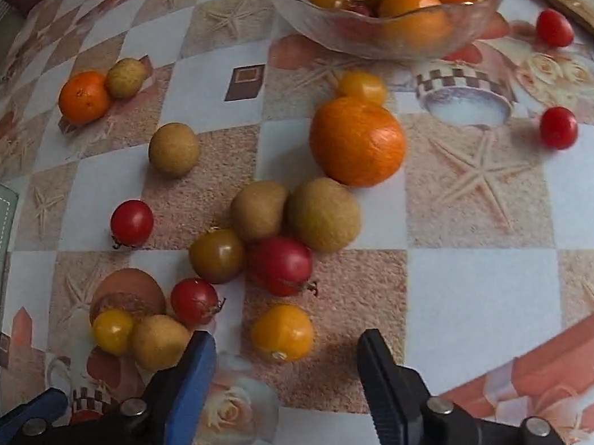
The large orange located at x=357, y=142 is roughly 0.04m across.
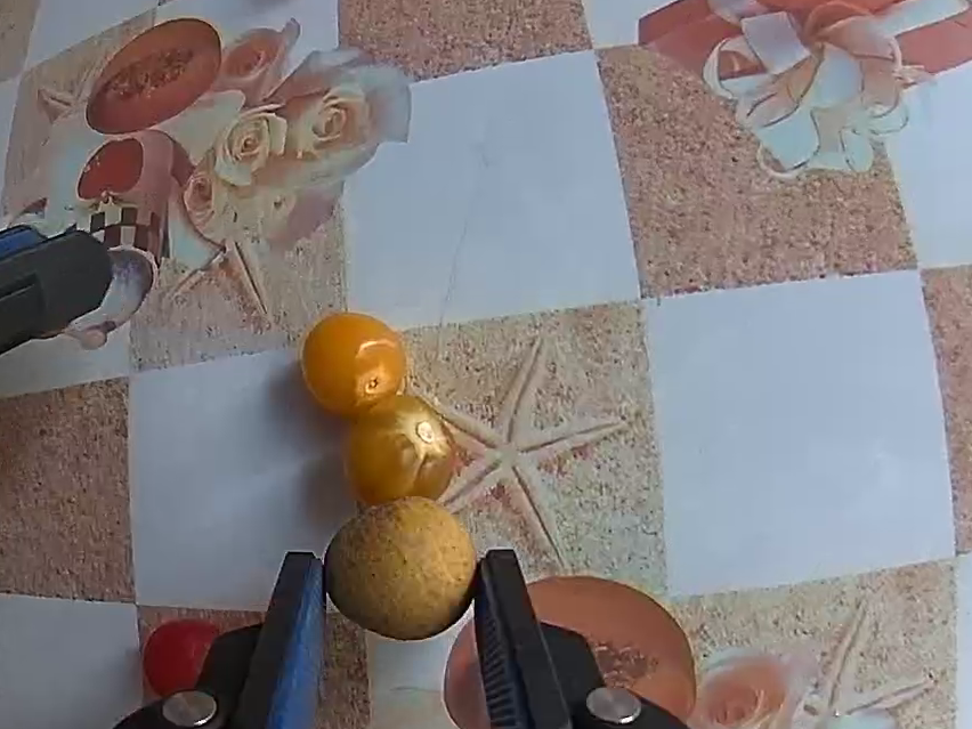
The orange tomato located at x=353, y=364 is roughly 0.02m across.
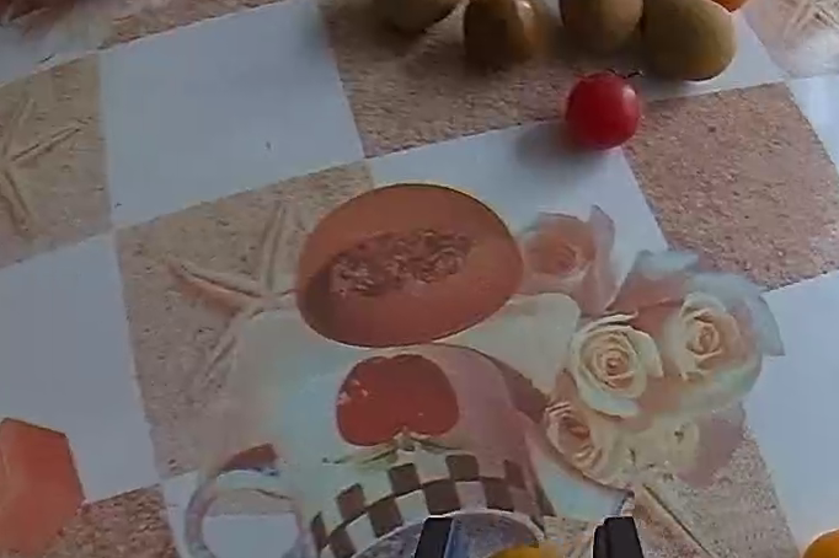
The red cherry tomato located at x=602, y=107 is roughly 0.02m across.
